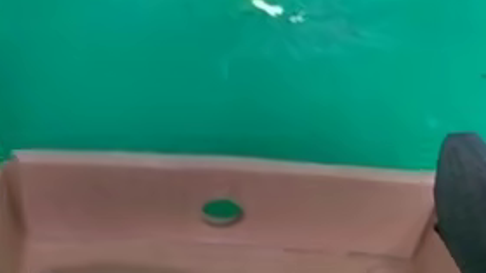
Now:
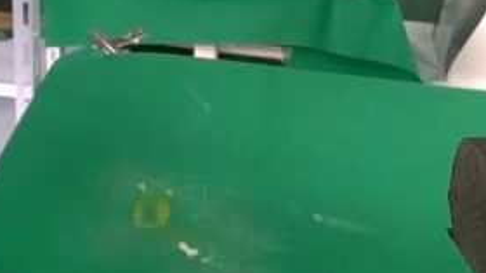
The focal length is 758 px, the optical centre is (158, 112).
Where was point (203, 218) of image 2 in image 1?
out of view
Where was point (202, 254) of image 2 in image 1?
[289, 12]
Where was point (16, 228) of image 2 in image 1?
[14, 0]
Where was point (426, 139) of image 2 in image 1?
out of view
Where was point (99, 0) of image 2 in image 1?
out of view
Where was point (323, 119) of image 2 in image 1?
out of view
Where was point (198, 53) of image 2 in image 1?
out of view
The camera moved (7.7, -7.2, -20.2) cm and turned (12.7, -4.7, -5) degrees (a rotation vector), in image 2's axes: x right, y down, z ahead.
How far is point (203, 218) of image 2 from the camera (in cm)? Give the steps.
Match in image 1: out of view, so can't triangulate
Depth ≈ 68.1 cm
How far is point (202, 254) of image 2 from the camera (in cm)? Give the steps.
Match in image 1: (289, 12)
Lens distortion: small
Corrected for the turn = (289, 12) rotated by (-12.7, 4.7, 5) degrees = (355, 195)
Shift in x = 355 − 202 = 153 px
Pixels from centre = 355 − 158 = 197 px
Depth = (focal length × move right − pixels from centre × move ahead) ÷ shift = (758 × 7.7 − 197 × (-20.2)) ÷ 153 = (5836.6 − (-3979.4)) ÷ 153 = 9816 ÷ 153 = 64.2 cm
